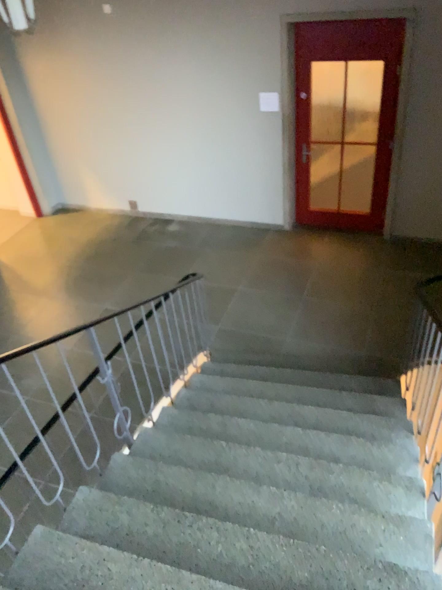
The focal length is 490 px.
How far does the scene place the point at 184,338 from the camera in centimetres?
416

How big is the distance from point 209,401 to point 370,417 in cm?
111

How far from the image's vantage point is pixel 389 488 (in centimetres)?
253

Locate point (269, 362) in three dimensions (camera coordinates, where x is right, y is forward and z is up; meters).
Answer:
(0.44, 4.38, -0.65)

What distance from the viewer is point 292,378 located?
402 centimetres

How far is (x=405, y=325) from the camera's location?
4.49 meters

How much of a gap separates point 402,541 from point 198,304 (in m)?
2.60

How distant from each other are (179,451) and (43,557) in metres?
1.01

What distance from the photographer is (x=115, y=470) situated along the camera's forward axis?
260cm

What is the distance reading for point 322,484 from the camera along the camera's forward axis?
2.56 metres

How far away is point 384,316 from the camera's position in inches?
191

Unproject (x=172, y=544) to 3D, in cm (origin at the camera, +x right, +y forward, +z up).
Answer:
(-20, 209, -108)

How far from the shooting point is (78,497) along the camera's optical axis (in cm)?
228

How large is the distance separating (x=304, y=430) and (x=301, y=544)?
1040 millimetres

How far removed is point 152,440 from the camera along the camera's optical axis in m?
2.94

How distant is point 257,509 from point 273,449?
0.58 m

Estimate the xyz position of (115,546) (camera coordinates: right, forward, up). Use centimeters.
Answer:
(-45, 213, -111)
